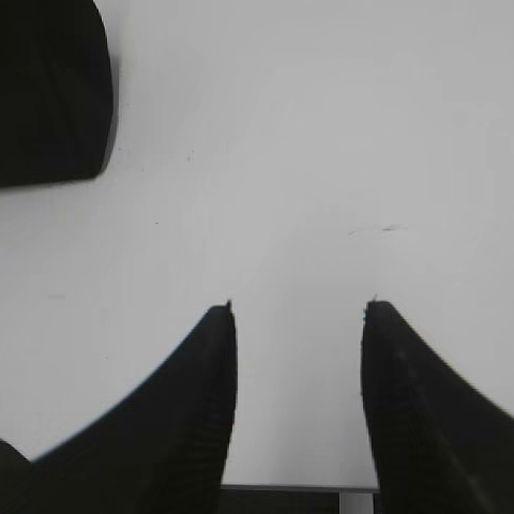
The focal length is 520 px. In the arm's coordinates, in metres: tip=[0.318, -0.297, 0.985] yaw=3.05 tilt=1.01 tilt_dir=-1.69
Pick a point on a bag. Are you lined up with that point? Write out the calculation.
Bag: at (27, 87)
Where the gripper would land if it went straight down: (285, 489)
Error right in the picture ≈ -0.164 m
Error up in the picture ≈ 0.221 m
Picture right, in the arm's axes = (cos(yaw), sin(yaw)) = (cos(3.05), sin(3.05)) = (-0.996, 0.091)
Picture up, in the arm's axes = (-sin(yaw), cos(yaw)) = (-0.091, -0.996)
Move = error right × picture right + error up × picture up = -0.164 × (-0.996, 0.091) + 0.221 × (-0.091, -0.996) = (0.143, -0.235) m
Goal = tip + move = (0.318, -0.297) + (0.143, -0.235) = (0.461, -0.532) m
Distance to move = √(0.143² + (-0.235)²) = 0.275 m
Lined up (within 0.02 m)? 0.275 ≥ 0.02, so no
